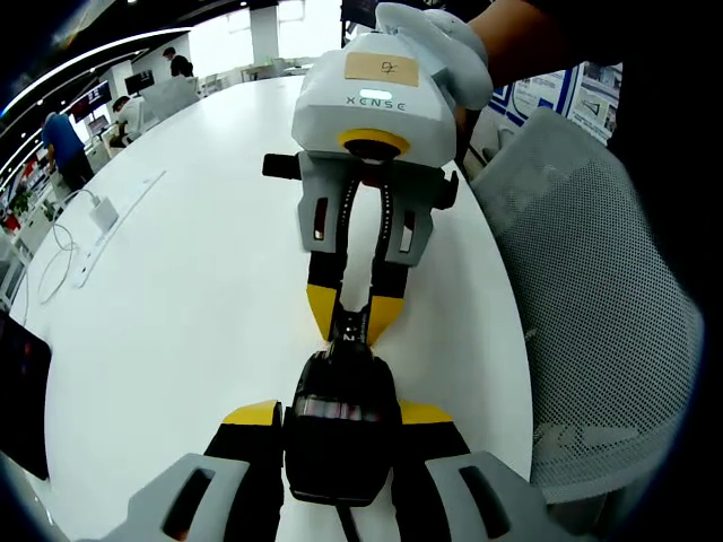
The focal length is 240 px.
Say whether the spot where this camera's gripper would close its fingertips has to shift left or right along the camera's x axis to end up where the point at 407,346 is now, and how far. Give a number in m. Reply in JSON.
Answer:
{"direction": "right", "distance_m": 0.043}

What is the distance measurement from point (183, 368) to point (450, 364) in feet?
0.728

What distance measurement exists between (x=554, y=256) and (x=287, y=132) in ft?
1.673

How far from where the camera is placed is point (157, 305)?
0.626ft

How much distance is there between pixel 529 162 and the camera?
23.4 centimetres

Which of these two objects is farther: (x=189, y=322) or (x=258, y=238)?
(x=258, y=238)

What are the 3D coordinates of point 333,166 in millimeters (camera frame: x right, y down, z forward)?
(-9, -73, 134)

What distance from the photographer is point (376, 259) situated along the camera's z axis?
0.501ft

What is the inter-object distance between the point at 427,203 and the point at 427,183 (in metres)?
0.013

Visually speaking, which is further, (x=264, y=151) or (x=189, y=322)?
(x=264, y=151)

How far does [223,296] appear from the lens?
7.92 inches

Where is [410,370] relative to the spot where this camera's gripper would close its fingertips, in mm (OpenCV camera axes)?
(44, 7, 57)

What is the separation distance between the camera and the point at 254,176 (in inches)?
12.32

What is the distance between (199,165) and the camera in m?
0.349

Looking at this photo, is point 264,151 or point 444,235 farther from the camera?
point 264,151

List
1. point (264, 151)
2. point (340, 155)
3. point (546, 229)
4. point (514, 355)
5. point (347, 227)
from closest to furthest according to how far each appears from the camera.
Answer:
point (340, 155), point (347, 227), point (514, 355), point (546, 229), point (264, 151)

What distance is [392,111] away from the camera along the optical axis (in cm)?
5.8

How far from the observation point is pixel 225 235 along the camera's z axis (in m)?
0.244

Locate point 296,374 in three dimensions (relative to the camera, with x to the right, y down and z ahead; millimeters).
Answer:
(-38, 66, 168)

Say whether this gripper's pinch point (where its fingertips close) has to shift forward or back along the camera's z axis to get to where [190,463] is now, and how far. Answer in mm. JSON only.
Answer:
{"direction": "back", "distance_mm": 69}

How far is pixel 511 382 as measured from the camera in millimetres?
165

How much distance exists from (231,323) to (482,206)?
0.378m

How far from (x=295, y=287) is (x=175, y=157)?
48.9 centimetres

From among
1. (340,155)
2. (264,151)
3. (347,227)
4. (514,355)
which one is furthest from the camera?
(264,151)

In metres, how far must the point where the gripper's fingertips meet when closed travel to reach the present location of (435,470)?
0.068

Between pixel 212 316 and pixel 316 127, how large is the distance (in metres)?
0.181

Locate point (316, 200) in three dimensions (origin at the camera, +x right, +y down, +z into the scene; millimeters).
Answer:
(-19, -53, 142)
